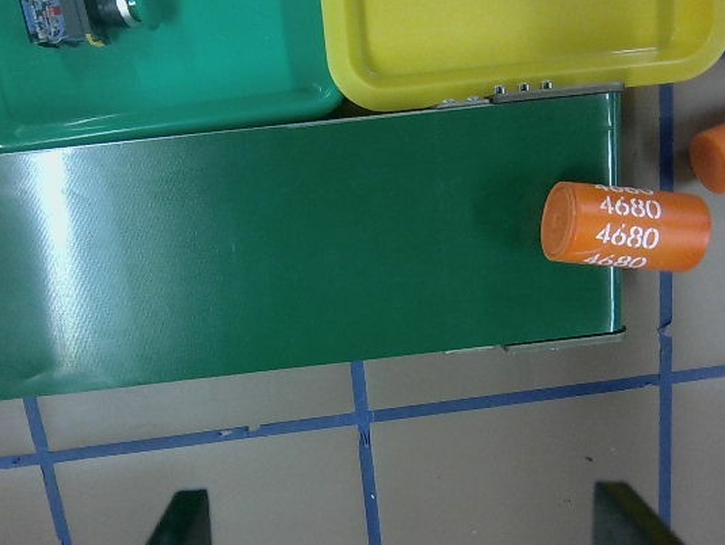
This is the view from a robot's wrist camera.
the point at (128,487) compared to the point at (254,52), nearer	the point at (254,52)
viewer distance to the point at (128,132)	0.405 meters
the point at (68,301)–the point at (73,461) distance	0.169 meters
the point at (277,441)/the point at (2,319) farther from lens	the point at (277,441)
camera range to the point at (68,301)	0.379 meters
